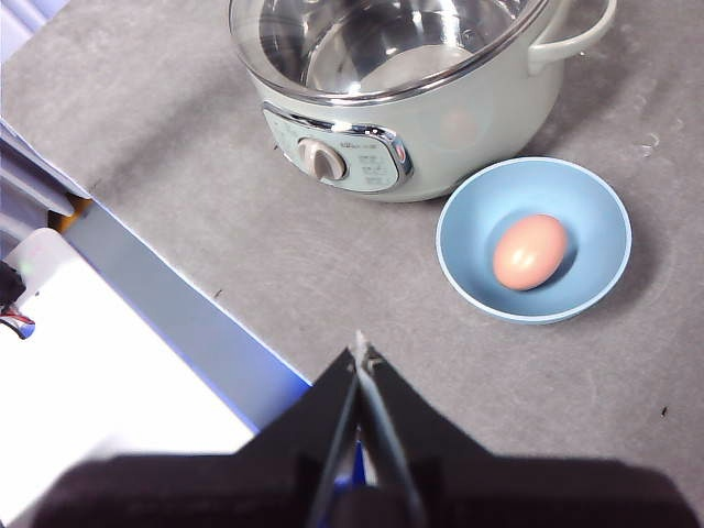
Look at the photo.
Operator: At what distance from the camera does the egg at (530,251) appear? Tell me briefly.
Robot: From the lens, the egg at (530,251) is about 13.4 inches away.
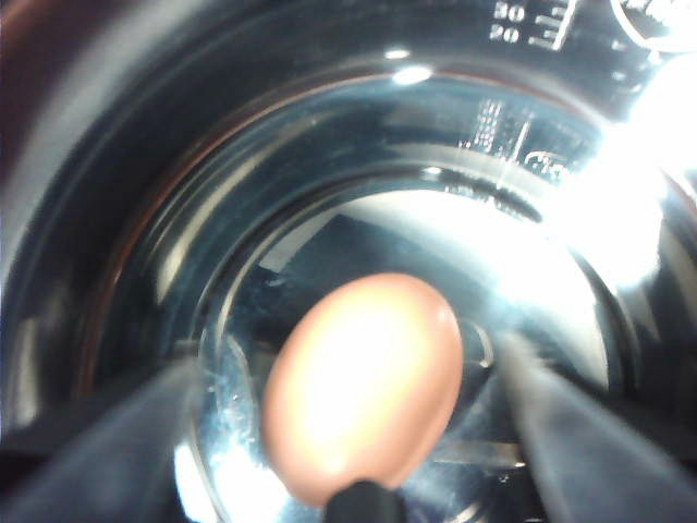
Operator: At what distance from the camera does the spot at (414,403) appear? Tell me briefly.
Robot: From the lens, the spot at (414,403) is about 4.0 inches away.
